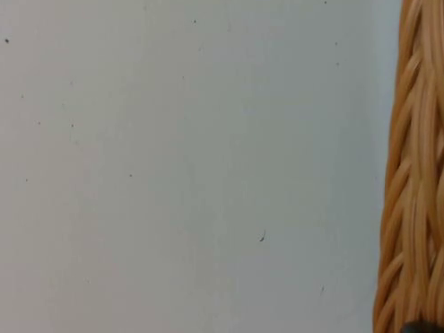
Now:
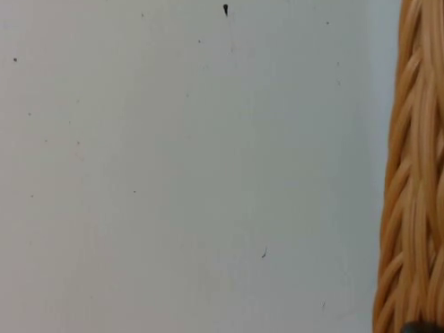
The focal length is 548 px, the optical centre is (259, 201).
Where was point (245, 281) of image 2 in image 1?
[241, 270]
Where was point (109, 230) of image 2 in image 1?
[102, 217]
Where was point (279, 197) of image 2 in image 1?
[276, 184]
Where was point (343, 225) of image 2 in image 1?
[341, 213]
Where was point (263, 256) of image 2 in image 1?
[260, 244]
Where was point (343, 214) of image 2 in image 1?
[342, 202]
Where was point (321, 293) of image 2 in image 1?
[319, 283]
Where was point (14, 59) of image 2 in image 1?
[6, 40]
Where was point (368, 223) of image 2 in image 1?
[367, 211]
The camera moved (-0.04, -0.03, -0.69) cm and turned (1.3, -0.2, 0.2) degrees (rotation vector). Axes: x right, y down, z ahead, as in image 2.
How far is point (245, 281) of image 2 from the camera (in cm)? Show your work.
Match in image 1: (241, 270)
Lens distortion: small
Without the rotation = (241, 270) rotated by (-1.3, 0.2, -0.2) degrees = (243, 283)
Parallax in x = 243 - 245 = -2 px, too small to triangulate
Estimated depth ≈ 27.9 cm
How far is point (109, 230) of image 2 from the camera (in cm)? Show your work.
Match in image 1: (102, 217)
Lens distortion: small
Without the rotation = (102, 217) rotated by (-1.3, 0.2, -0.2) degrees = (104, 230)
Parallax in x = 104 - 109 = -5 px, too small to triangulate
Estimated depth ≈ 24.8 cm
